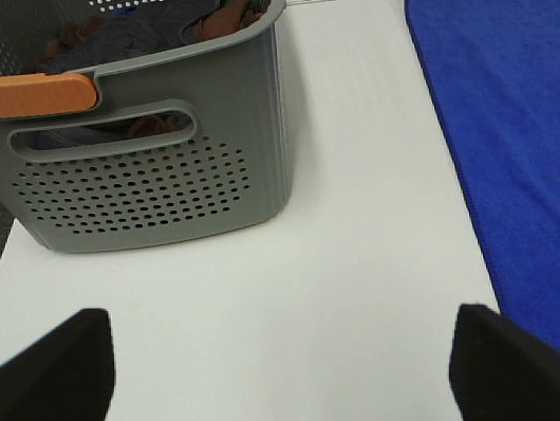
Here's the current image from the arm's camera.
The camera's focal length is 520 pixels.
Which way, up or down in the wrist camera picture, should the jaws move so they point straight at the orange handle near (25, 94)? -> up
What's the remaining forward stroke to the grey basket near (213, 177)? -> 27.2 centimetres
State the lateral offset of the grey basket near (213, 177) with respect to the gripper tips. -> 4.7 centimetres left
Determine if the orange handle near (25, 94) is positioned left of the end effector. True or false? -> true
